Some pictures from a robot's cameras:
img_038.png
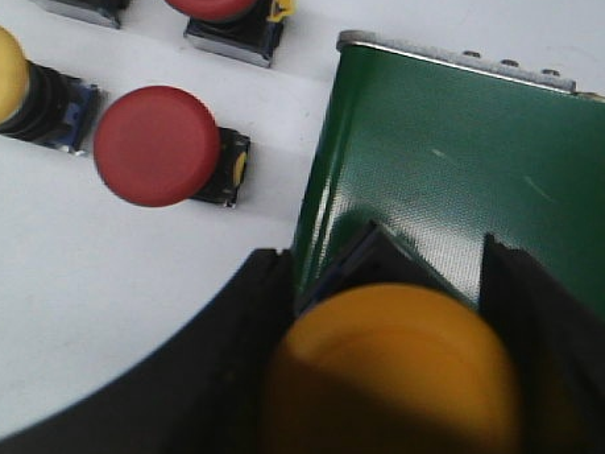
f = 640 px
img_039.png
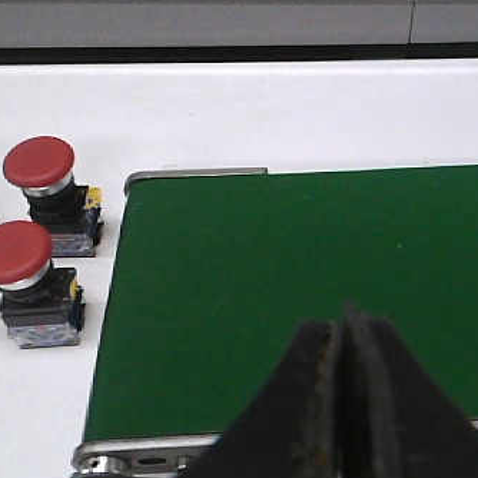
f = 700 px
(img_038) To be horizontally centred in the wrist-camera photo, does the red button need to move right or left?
right

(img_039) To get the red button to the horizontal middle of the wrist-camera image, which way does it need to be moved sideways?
right

